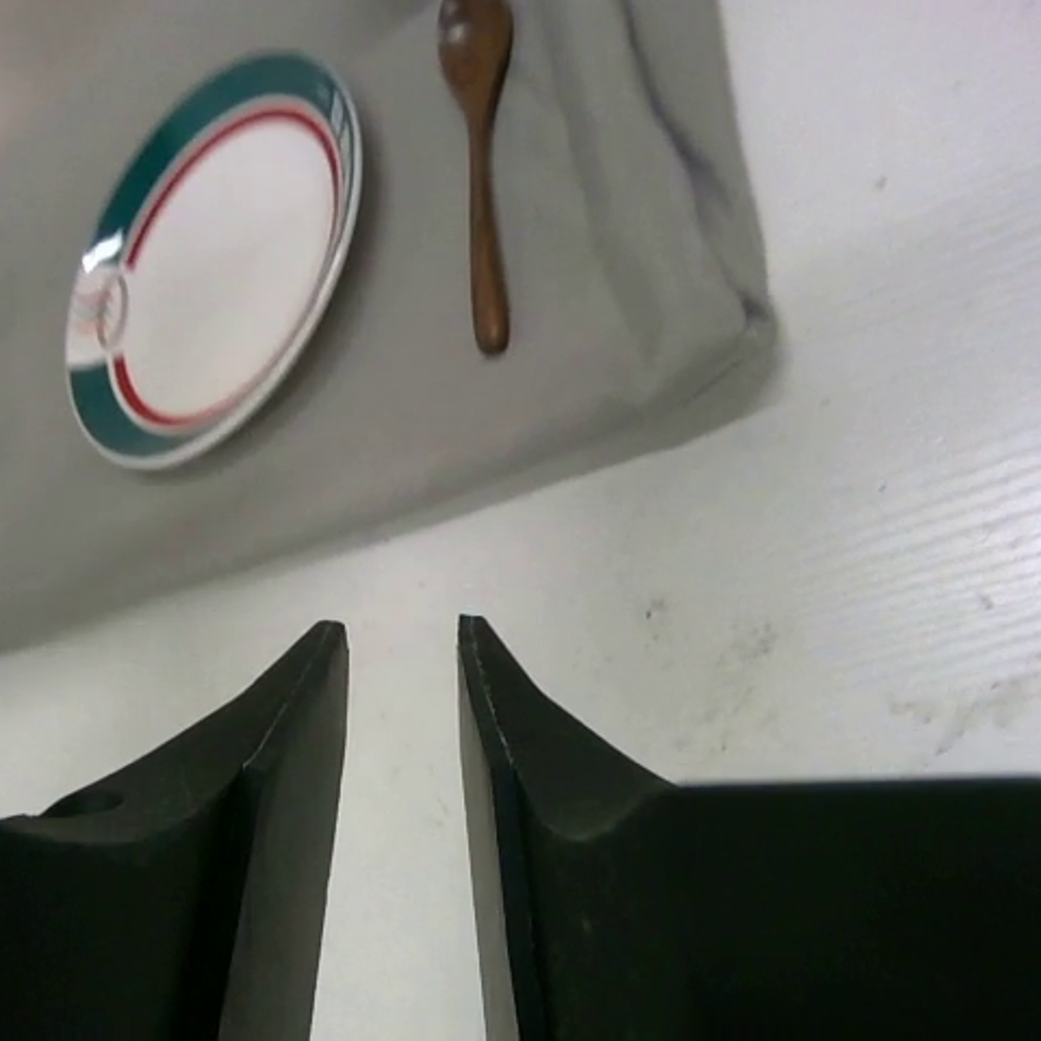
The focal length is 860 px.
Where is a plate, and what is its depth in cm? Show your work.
Position in the image: (213, 261)
Opposite edges: (108, 458), (318, 64)
Size in the image = sqrt((318 - 108)^2 + (458 - 64)^2) = 446 px
Physical size ≈ 19.5 cm
Depth = focal length * physical size / size in the image = 860 * 19.5 / 446 = 37.6 cm
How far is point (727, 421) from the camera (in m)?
0.248
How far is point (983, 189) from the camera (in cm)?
22.1
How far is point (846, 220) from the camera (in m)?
0.240
